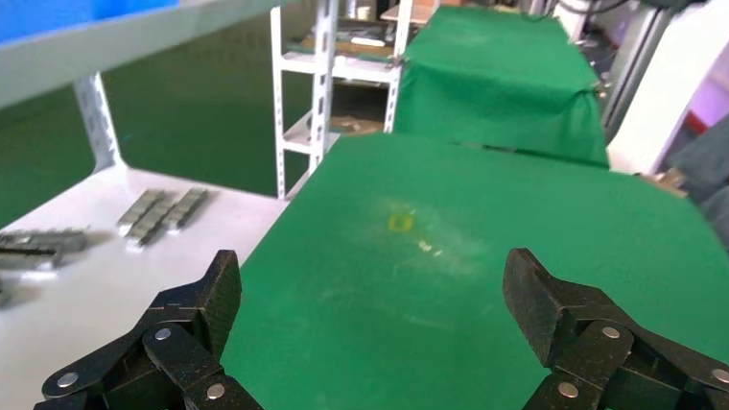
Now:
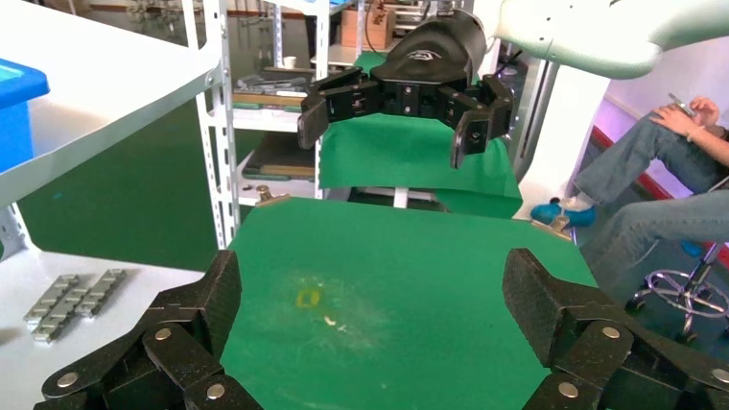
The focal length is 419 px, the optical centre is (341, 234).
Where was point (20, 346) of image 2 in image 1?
[113, 248]
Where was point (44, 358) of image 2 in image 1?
[134, 262]
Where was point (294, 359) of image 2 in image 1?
[391, 276]
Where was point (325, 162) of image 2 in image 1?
[400, 112]
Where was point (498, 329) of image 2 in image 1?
[608, 272]
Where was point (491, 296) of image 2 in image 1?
[598, 240]
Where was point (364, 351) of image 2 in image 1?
[463, 277]
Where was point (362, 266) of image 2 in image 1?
[455, 199]
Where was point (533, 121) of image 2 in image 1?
[626, 86]
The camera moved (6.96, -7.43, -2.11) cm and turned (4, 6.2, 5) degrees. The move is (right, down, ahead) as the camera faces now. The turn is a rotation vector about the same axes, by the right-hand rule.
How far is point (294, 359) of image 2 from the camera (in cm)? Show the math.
Match in image 1: (391, 276)
Lens distortion: small
With the camera's turn undone = (391, 276) rotated by (-4, -6.2, -5) degrees = (350, 303)
Shift in x = 350 - 294 = 56 px
Pixels from centre = 350 - 341 = 9 px
Depth = (focal length * move right - pixels from centre * move ahead) / shift = (419 * 6.96 - 9 * (-2.11)) / 56 = (2916.24 - (-18.99)) / 56 = 2935.23 / 56 = 52.4 cm
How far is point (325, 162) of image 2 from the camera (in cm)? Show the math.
Match in image 1: (400, 112)
Lens distortion: small
With the camera's turn undone = (400, 112) rotated by (-4, -6.2, -5) degrees = (344, 141)
Shift in y = 141 - 162 = -21 px
Pixels from centre = 141 - 234 = -93 px
Depth = (focal length * move down - pixels from centre * move ahead) / shift = (419 * (-7.43) - (-93) * (-2.11)) / (-21) = (-3113.17 - 196.23) / (-21) = -3309.4 / (-21) = 157.6 cm
